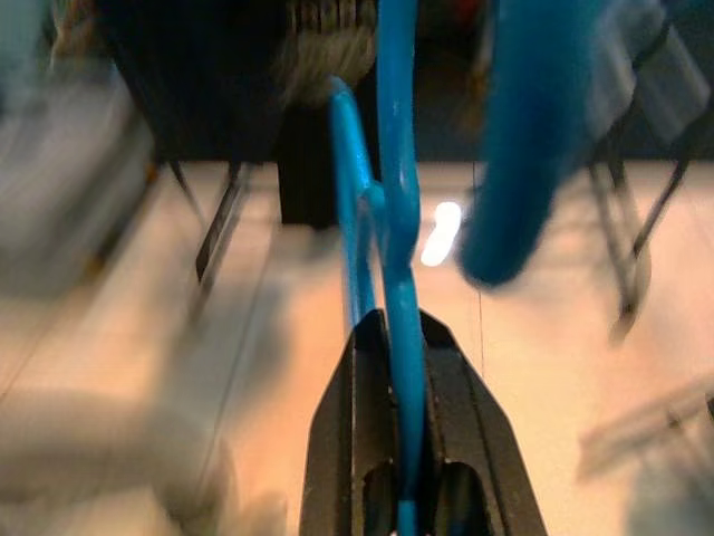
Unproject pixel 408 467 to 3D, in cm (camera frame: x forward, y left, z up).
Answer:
(6.8, -0.8, -3.1)

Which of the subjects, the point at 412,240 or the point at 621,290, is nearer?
the point at 412,240

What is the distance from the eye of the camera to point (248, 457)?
2.544 feet

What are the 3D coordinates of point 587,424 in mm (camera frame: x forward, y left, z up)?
(799, -406, -290)

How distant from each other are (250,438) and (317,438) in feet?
2.621

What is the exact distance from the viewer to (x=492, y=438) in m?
0.068

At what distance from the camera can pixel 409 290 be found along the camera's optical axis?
3.01 inches

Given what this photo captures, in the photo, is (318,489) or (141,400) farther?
(141,400)

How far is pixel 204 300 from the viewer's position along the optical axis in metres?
0.962

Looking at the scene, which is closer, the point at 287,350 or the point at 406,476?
the point at 406,476

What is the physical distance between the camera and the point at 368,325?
0.280 ft

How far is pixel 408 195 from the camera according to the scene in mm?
73

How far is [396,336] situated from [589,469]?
2.911 feet

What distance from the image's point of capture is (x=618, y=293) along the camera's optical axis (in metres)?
0.903

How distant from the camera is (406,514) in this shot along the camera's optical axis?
2.69 inches

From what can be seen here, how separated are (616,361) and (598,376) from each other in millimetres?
48

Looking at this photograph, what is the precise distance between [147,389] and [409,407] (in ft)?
2.973

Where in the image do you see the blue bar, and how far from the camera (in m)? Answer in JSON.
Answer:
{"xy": [396, 256], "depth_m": 0.075}
